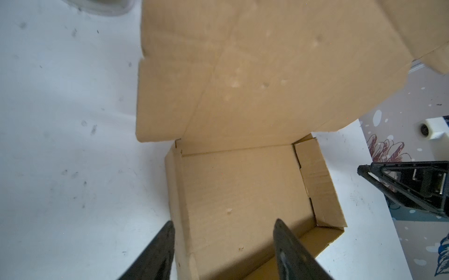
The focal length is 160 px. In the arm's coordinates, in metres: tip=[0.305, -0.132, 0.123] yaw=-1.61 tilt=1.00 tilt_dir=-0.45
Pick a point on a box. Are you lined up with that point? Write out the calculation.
Box: pixel (256, 73)
Going straight down, the gripper lands at: (182, 221)
Error right in the image ≈ 0.008 m
Error up in the image ≈ 0.090 m
Image right, in the arm's axes = (cos(yaw), sin(yaw)) = (cos(-1.61), sin(-1.61)) = (-0.039, -0.999)
Image up, in the arm's axes = (-sin(yaw), cos(yaw)) = (0.999, -0.039)
Move = error right × image right + error up × image up = 0.008 × (-0.039, -0.999) + 0.090 × (0.999, -0.039) = (0.090, -0.012) m
Goal = tip + move = (0.305, -0.132) + (0.090, -0.012) = (0.395, -0.144) m
Distance to move = √(0.090² + (-0.012)²) = 0.091 m
Lined up (within 0.02 m)? 0.091 ≥ 0.02, so no
